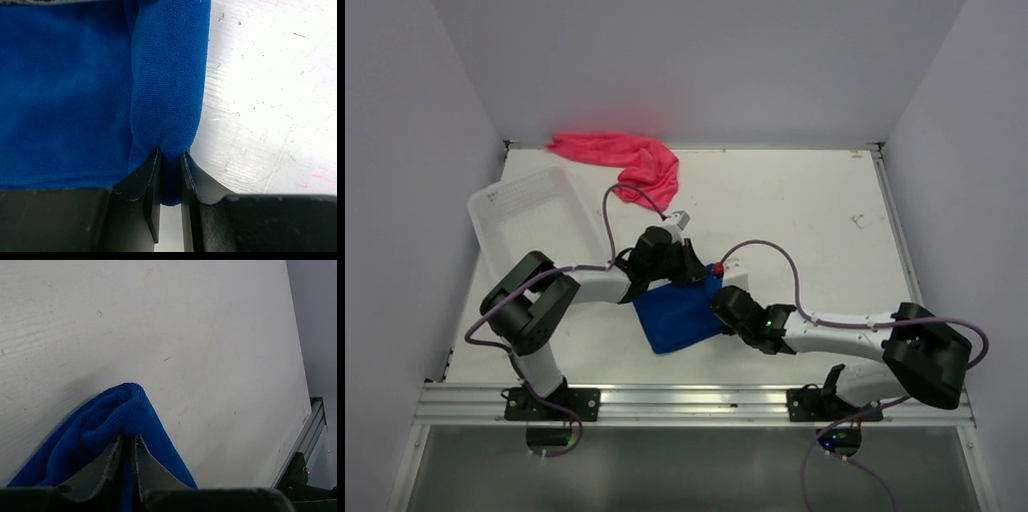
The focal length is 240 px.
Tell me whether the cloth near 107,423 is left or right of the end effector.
Left
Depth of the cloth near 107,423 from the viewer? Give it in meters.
0.141 m
